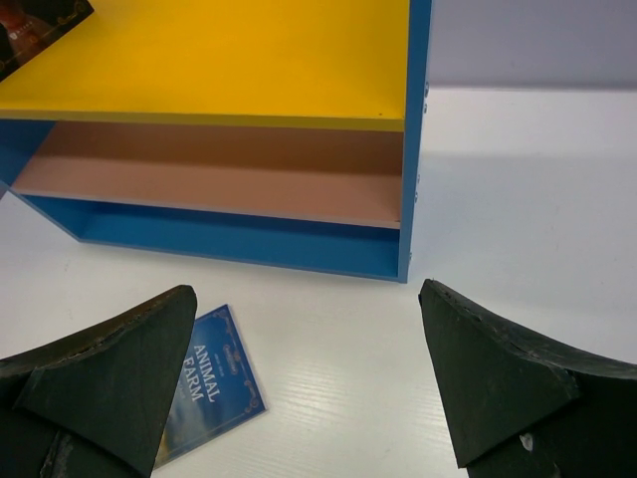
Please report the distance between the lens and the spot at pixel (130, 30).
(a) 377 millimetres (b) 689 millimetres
(a) 377 millimetres
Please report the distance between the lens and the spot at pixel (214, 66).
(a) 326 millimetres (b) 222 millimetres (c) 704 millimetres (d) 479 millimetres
(a) 326 millimetres
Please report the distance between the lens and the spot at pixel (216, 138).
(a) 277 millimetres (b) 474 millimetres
(b) 474 millimetres
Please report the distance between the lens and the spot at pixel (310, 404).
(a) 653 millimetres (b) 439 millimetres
(b) 439 millimetres
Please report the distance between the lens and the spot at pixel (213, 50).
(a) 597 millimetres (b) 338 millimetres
(b) 338 millimetres
